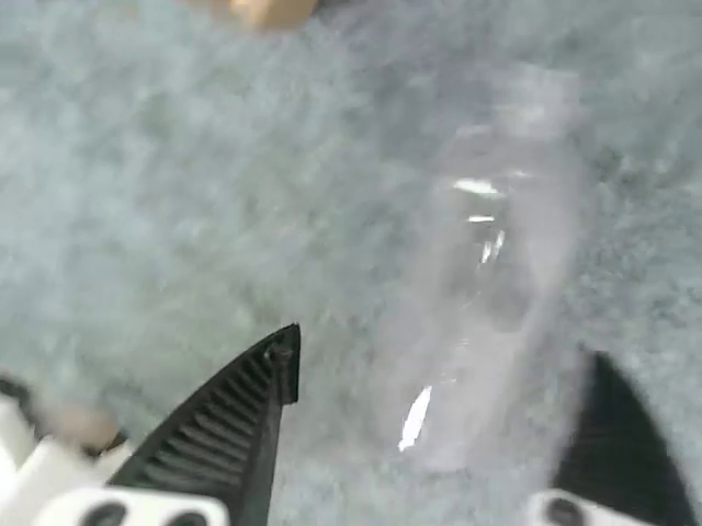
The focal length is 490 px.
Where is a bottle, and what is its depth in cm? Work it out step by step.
Pixel: (490, 258)
Edge pixels: (417, 243), (558, 293)
Size in the image = √((558 − 417)² + (293 − 243)²) = 150 px
Actual size ≈ 4.9 cm
Depth = focal length × actual size / size in the image = 490 × 4.9 / 150 = 16.0 cm
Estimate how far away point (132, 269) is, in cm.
16.8
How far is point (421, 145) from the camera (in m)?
0.141
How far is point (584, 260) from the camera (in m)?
0.154
